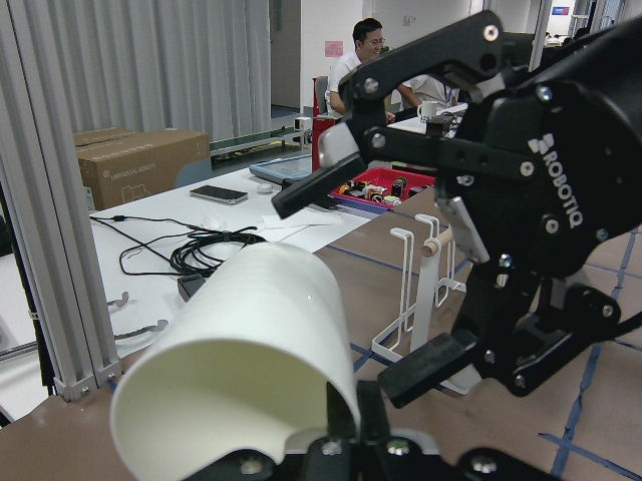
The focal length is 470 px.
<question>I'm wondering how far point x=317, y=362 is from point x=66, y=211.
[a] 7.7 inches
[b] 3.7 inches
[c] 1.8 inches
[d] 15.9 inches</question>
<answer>[d]</answer>
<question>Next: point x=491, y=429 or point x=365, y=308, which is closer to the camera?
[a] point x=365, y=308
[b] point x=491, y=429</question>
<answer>[b]</answer>
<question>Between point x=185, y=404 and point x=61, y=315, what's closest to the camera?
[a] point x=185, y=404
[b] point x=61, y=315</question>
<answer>[a]</answer>
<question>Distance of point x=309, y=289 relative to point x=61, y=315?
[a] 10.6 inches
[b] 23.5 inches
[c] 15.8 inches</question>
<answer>[c]</answer>
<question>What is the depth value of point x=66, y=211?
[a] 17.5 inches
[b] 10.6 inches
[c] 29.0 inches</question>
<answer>[a]</answer>
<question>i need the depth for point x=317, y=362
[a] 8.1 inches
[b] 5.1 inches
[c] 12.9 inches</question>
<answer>[b]</answer>
